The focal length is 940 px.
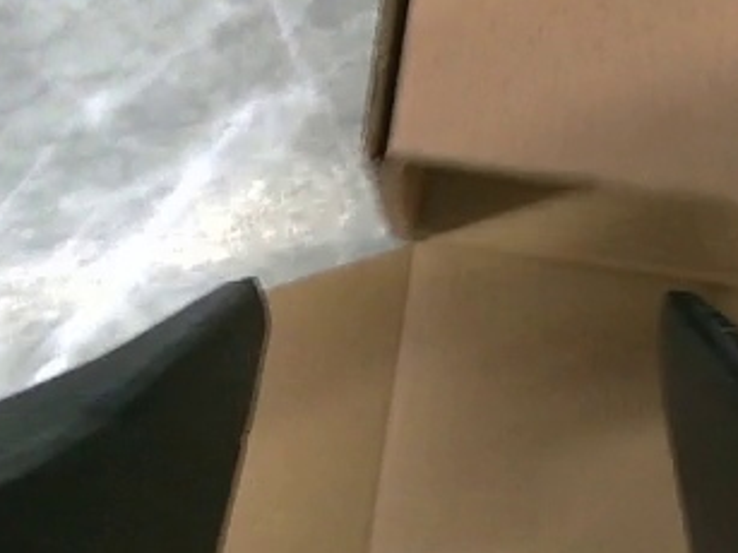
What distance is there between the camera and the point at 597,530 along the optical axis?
0.213 metres

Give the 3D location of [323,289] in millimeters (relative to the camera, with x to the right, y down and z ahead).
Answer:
(-10, 3, 216)

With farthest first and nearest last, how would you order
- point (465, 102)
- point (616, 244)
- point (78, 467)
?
1. point (616, 244)
2. point (465, 102)
3. point (78, 467)

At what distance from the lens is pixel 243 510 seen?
0.220 meters

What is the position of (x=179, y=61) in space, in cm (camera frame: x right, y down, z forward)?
(-4.2, -4.9, 21.7)

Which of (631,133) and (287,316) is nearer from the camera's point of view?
(631,133)

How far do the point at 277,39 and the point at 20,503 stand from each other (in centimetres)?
15.3

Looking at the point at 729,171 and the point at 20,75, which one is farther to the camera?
the point at 20,75

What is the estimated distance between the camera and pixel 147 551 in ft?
0.355

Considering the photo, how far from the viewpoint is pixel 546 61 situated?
11.0 centimetres

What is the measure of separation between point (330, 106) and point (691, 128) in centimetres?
11.9

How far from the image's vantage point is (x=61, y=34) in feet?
0.718

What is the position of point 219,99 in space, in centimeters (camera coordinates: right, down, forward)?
(-3.3, -4.0, 21.7)

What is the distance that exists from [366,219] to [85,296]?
6.5 cm

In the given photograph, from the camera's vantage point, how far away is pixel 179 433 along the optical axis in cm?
11.6

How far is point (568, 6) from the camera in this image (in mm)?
110

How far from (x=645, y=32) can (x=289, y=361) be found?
12.9 centimetres

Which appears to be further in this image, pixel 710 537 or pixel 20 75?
pixel 20 75

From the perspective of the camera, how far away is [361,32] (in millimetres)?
213

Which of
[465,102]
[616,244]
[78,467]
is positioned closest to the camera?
[78,467]

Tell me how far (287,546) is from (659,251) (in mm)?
107

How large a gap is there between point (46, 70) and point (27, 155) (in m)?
0.019

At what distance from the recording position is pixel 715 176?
106 millimetres
